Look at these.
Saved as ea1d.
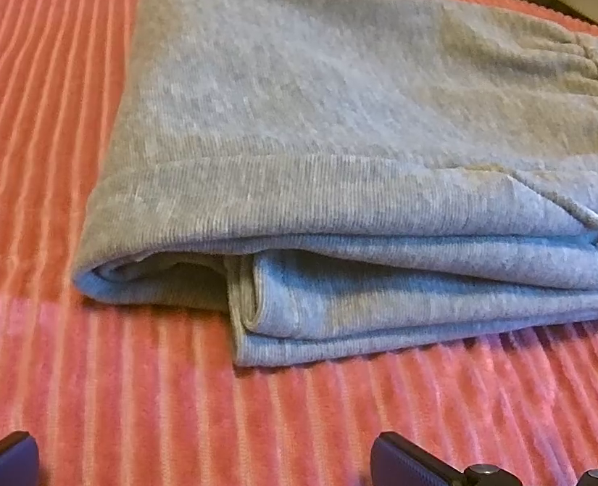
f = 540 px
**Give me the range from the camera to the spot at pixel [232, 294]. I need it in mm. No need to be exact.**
176

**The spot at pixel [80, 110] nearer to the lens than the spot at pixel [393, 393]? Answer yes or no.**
no

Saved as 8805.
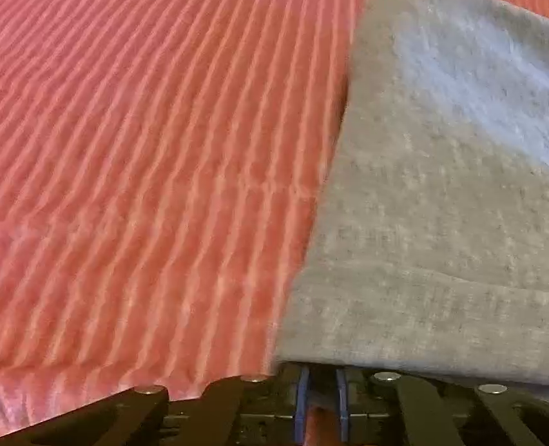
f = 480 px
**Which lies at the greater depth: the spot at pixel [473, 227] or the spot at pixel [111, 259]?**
spot at pixel [111, 259]

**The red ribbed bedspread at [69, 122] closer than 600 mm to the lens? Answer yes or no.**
yes

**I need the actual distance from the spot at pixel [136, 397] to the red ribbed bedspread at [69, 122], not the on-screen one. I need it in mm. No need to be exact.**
186

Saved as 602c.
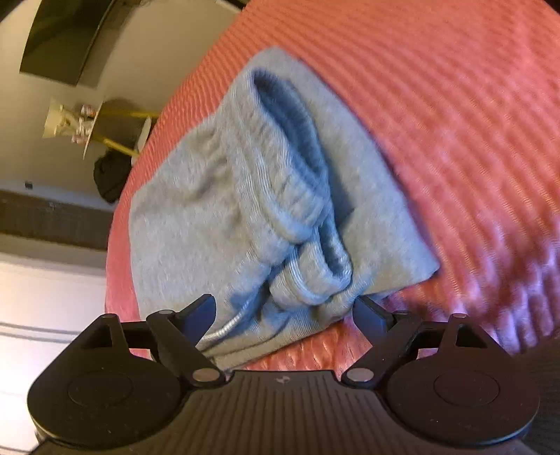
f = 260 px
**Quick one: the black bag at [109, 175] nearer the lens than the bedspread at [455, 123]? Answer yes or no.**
no

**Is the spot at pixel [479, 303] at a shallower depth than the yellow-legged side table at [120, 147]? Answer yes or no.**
yes

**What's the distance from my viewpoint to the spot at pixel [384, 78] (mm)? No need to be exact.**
167

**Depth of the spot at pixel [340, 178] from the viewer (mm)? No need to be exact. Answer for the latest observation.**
162

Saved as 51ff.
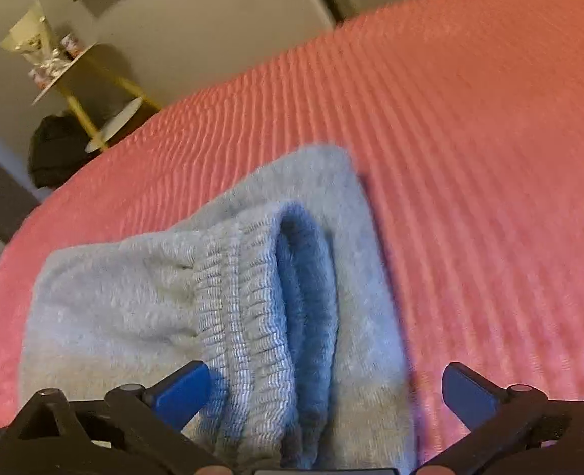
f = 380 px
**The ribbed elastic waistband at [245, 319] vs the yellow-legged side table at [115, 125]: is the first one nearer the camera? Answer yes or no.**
yes

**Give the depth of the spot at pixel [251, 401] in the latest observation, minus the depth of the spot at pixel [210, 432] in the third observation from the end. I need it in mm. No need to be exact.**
36

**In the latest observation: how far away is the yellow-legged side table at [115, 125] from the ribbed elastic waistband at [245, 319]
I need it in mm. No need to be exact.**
1880

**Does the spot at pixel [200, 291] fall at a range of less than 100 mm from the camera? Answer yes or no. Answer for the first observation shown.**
no

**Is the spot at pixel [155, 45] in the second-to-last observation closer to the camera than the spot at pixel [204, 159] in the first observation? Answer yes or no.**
no

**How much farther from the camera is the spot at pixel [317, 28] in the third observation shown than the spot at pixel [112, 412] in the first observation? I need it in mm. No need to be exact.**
67

